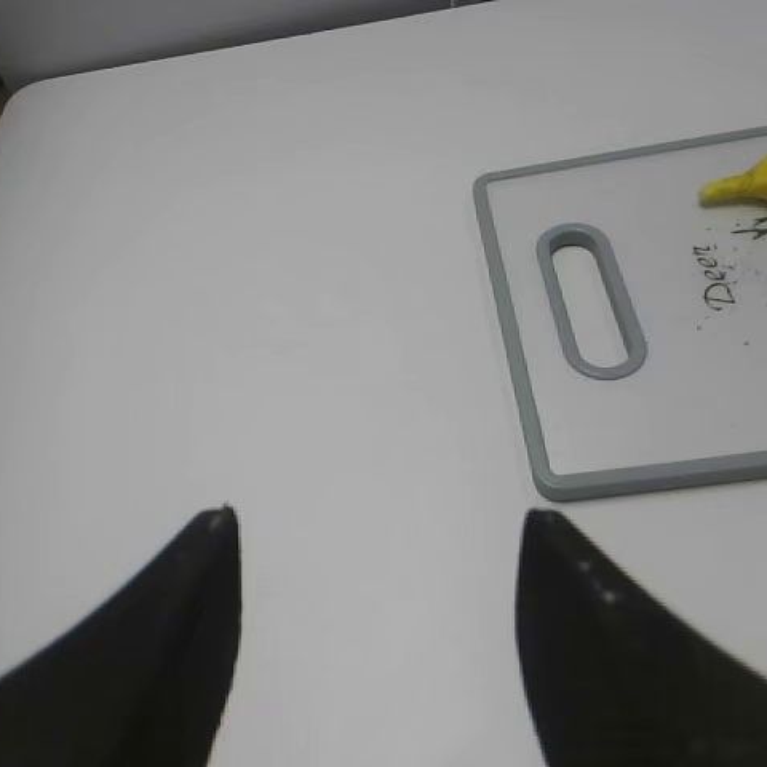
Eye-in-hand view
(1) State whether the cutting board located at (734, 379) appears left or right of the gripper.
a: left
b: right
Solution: b
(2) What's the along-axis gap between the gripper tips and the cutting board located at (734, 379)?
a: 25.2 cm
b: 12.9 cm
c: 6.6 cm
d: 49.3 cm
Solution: a
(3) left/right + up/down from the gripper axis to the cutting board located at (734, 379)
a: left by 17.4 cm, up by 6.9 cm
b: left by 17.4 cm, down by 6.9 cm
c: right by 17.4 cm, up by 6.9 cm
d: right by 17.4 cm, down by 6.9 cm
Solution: d
